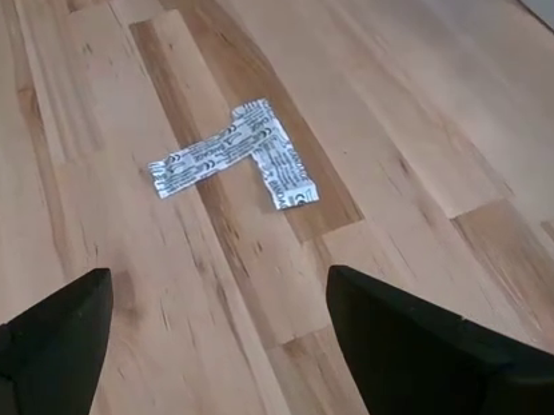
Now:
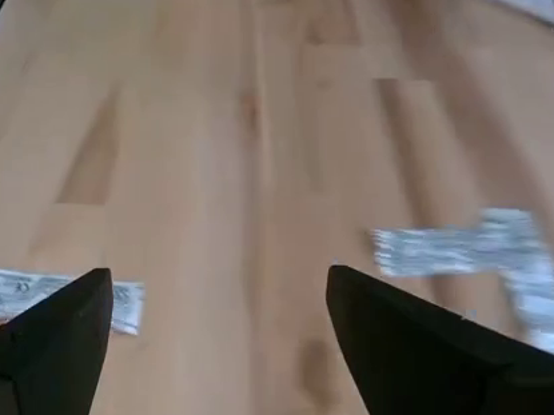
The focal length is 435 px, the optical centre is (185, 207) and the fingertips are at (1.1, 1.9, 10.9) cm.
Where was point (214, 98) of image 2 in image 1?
out of view
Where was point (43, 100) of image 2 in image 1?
out of view
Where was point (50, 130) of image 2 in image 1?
out of view
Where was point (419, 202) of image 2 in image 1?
[184, 124]
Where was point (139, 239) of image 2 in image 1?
out of view
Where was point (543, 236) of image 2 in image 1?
[277, 113]
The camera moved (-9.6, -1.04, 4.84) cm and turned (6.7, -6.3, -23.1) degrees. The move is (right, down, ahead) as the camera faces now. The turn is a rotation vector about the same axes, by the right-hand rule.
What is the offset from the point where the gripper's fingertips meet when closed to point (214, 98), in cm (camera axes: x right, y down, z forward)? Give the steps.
Same point in image 1: out of view, so can't triangulate
Depth ~ 31.8 cm
Right of the camera = (x - centre x) * depth / focal length = (214 - 185) * 31.8 / 435 = 2.1 cm
Down from the camera = (y - centre y) * depth / focal length = (98 - 207) * 31.8 / 435 = -8.0 cm
Offset = (right, down, depth) - fingertips = (2.1, -8.0, 31.8) - (1.1, 1.9, 10.9) = (1.0, -9.9, 20.9) cm
Would the fingertips close on that exact spot? no
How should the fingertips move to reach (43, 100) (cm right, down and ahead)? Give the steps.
Same point in image 1: out of view, so can't triangulate
Depth ~ 31.8 cm
Right of the camera = (x - centre x) * depth / focal length = (43 - 185) * 31.8 / 435 = -10.4 cm
Down from the camera = (y - centre y) * depth / focal length = (100 - 207) * 31.8 / 435 = -7.8 cm
Offset = (right, down, depth) - fingertips = (-10.4, -7.8, 31.8) - (1.1, 1.9, 10.9) = (-11.5, -9.7, 20.9) cm
Would the fingertips close on that exact spot? no
